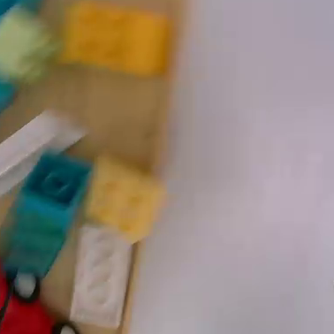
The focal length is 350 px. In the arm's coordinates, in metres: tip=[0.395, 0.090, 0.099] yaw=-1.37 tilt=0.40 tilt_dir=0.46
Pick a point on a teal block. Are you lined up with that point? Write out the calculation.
Teal block: at (57, 179)
Where the gripper would land: (184, 194)
Gap right in the picture ≈ -0.074 m
Gap up in the picture ≈ 0.013 m
Picture right, in the arm's axes = (cos(yaw), sin(yaw)) = (cos(-1.37), sin(-1.37)) = (0.199, -0.980)
Picture up, in the arm's axes = (-sin(yaw), cos(yaw)) = (0.980, 0.199)
Move = gap right × picture right + gap up × picture up = -0.074 × (0.199, -0.980) + 0.013 × (0.980, 0.199) = (-0.002, 0.075) m
Goal = tip + move = (0.395, 0.090) + (-0.002, 0.075) = (0.393, 0.165) m
Length of the move = √((-0.002)² + 0.075²) = 0.075 m
Lined up (within 0.02 m)? 0.075 ≥ 0.02, so no
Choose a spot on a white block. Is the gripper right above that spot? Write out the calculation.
White block: at (102, 275)
Where the gripper would land: (184, 194)
Gap right in the picture ≈ -0.052 m
Gap up in the picture ≈ -0.050 m
Picture right, in the arm's axes = (cos(yaw), sin(yaw)) = (cos(-1.37), sin(-1.37)) = (0.199, -0.980)
Picture up, in the arm's axes = (-sin(yaw), cos(yaw)) = (0.980, 0.199)
Move = gap right × picture right + gap up × picture up = -0.052 × (0.199, -0.980) + (-0.050) × (0.980, 0.199) = (-0.059, 0.041) m
Goal = tip + move = (0.395, 0.090) + (-0.059, 0.041) = (0.336, 0.131) m
Length of the move = √((-0.059)² + 0.041²) = 0.072 m
Lined up (within 0.02 m)? 0.072 ≥ 0.02, so no
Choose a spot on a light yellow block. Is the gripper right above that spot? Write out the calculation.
Light yellow block: at (125, 197)
Where the gripper would land: (184, 194)
Gap right in the picture ≈ -0.032 m
Gap up in the picture ≈ 0.004 m
Picture right, in the arm's axes = (cos(yaw), sin(yaw)) = (cos(-1.37), sin(-1.37)) = (0.199, -0.980)
Picture up, in the arm's axes = (-sin(yaw), cos(yaw)) = (0.980, 0.199)
Move = gap right × picture right + gap up × picture up = -0.032 × (0.199, -0.980) + 0.004 × (0.980, 0.199) = (-0.002, 0.032) m
Goal = tip + move = (0.395, 0.090) + (-0.002, 0.032) = (0.393, 0.122) m
Length of the move = √((-0.002)² + 0.032²) = 0.032 m
Lined up (within 0.02 m)? 0.032 ≥ 0.02, so no
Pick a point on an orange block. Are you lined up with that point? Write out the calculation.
Orange block: at (116, 38)
Where the gripper would land: (184, 194)
Gap right in the picture ≈ -0.035 m
Gap up in the picture ≈ 0.092 m
Picture right, in the arm's axes = (cos(yaw), sin(yaw)) = (cos(-1.37), sin(-1.37)) = (0.199, -0.980)
Picture up, in the arm's axes = (-sin(yaw), cos(yaw)) = (0.980, 0.199)
Move = gap right × picture right + gap up × picture up = -0.035 × (0.199, -0.980) + 0.092 × (0.980, 0.199) = (0.083, 0.053) m
Goal = tip + move = (0.395, 0.090) + (0.083, 0.053) = (0.478, 0.143) m
Length of the move = √(0.083² + 0.053²) = 0.098 m
Lined up (within 0.02 m)? 0.098 ≥ 0.02, so no
